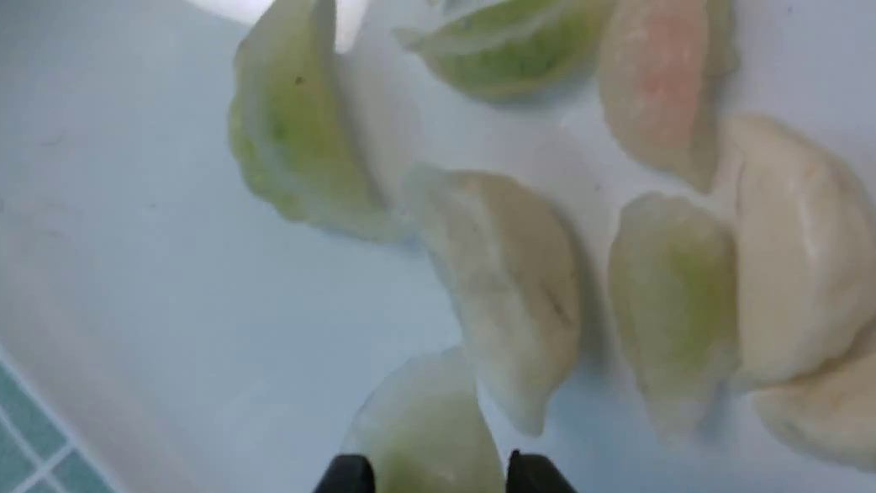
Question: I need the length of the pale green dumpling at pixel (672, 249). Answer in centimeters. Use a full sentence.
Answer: Based on the photo, the length of the pale green dumpling at pixel (672, 249) is estimated at 5.7 cm.

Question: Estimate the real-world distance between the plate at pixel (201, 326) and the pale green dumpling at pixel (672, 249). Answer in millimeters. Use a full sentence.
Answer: The estimated distance from the pale green dumpling at pixel (672, 249) to the plate at pixel (201, 326) is 119 mm.

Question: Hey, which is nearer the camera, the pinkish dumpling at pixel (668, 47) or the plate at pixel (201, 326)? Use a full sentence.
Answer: The pinkish dumpling at pixel (668, 47) and the plate at pixel (201, 326) differ in depth, and the closer of them is the pinkish dumpling.

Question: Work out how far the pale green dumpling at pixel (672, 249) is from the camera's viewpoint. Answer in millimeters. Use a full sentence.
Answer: Looking through the camera, the pale green dumpling at pixel (672, 249) is about 168 mm away.

